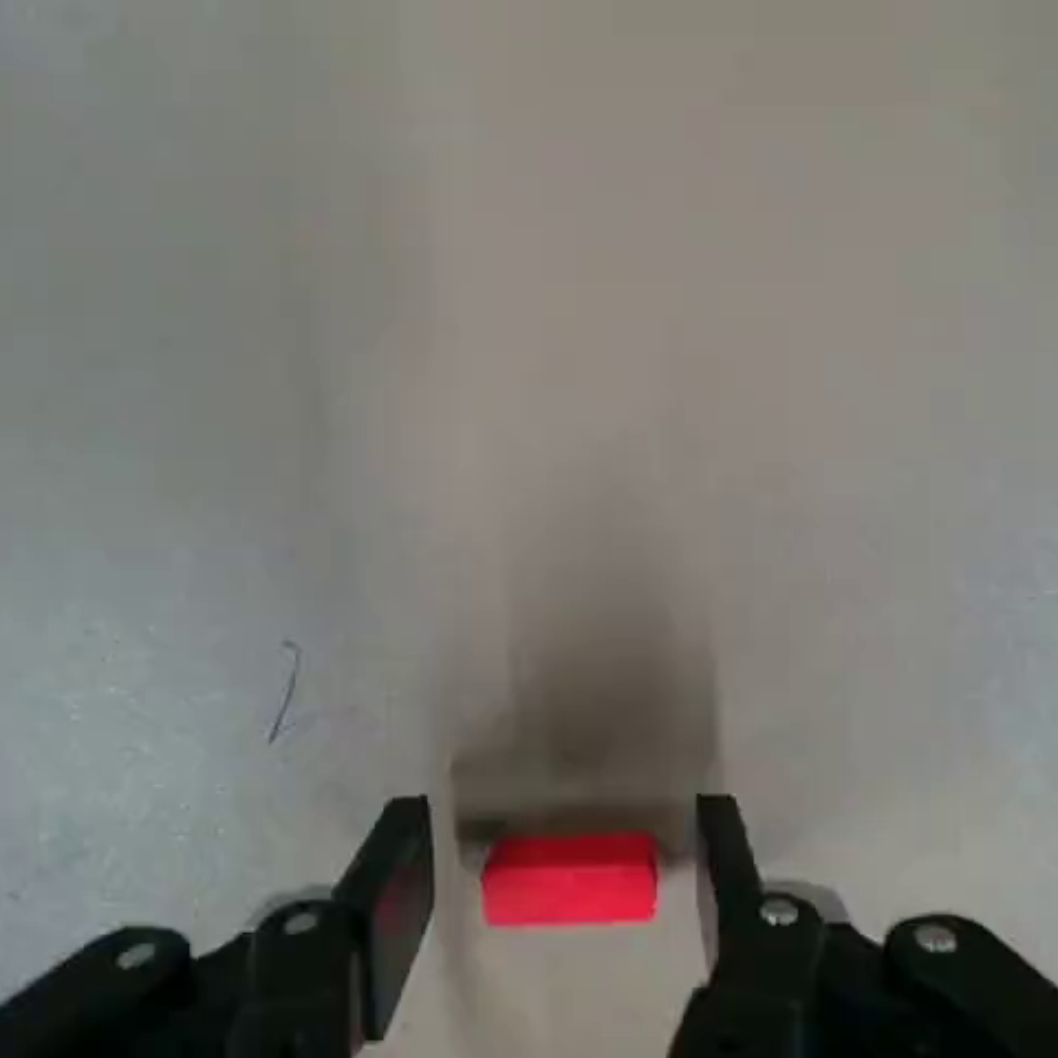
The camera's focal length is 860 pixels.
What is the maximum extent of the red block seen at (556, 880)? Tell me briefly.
Roughly 3.1 centimeters at its longest.

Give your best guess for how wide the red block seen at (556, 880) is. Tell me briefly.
My estimate is 1.5 centimeters.

